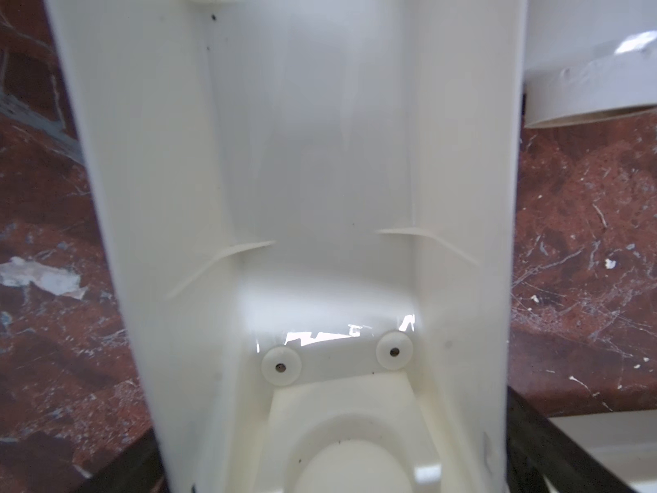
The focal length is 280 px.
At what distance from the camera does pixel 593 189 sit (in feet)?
0.397

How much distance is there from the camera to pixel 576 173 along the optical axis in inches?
4.70

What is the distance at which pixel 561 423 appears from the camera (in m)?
0.147

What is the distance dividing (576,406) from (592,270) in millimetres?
78

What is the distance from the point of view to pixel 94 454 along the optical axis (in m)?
0.146

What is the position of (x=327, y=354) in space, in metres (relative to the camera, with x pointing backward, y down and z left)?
(-0.132, 0.048, 0.000)

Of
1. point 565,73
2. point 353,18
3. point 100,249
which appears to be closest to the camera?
point 565,73

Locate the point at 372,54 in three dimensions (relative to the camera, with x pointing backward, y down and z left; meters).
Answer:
(-0.107, -0.070, -0.018)

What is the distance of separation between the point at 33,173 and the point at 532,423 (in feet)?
0.624

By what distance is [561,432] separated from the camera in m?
0.067

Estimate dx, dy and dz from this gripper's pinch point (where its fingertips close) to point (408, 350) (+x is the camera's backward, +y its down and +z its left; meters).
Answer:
(-0.035, -0.003, -0.030)

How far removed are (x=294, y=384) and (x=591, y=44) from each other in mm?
157

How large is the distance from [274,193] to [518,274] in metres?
0.122

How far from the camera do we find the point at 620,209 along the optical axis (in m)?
0.123

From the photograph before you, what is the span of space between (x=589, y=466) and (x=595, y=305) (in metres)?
0.114

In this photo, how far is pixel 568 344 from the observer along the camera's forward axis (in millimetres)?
139

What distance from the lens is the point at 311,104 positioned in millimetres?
111

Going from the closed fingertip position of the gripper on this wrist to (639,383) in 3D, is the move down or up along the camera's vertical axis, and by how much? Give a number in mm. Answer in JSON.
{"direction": "down", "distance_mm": 25}

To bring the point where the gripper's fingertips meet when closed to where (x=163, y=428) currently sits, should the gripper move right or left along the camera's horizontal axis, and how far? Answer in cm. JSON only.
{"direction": "left", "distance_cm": 5.2}

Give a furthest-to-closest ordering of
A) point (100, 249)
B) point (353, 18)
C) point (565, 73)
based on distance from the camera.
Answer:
point (100, 249) → point (353, 18) → point (565, 73)

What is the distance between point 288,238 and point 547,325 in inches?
5.49

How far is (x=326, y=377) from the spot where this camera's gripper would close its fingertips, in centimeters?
4.1

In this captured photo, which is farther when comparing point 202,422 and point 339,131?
point 339,131

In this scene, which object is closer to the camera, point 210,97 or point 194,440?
point 194,440

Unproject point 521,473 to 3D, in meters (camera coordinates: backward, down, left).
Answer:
(-0.075, 0.061, -0.056)

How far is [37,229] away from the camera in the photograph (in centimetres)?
12.2

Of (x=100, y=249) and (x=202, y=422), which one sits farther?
(x=100, y=249)
